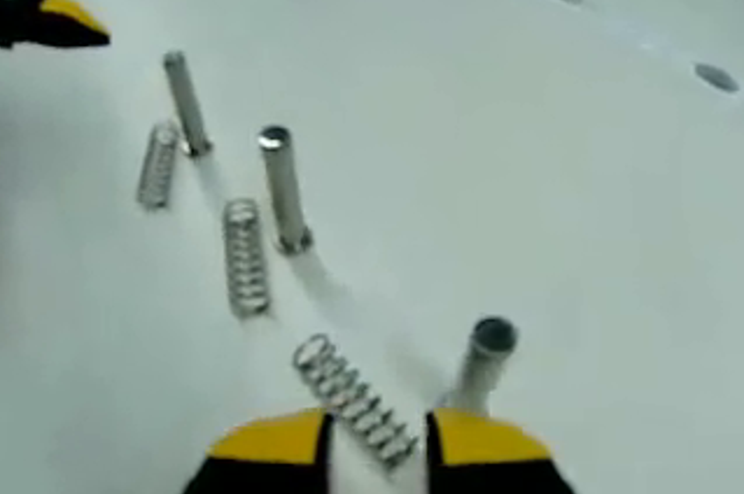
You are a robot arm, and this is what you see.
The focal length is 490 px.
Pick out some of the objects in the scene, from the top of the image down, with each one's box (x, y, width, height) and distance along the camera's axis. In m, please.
1. metal cylinder: [163, 51, 49, 105], 0.241 m
2. metal spring: [138, 121, 42, 89], 0.228 m
3. metal cylinder: [259, 126, 54, 128], 0.195 m
4. metal spring: [222, 198, 49, 119], 0.186 m
5. metal cylinder: [445, 317, 73, 98], 0.110 m
6. metal spring: [292, 333, 125, 140], 0.160 m

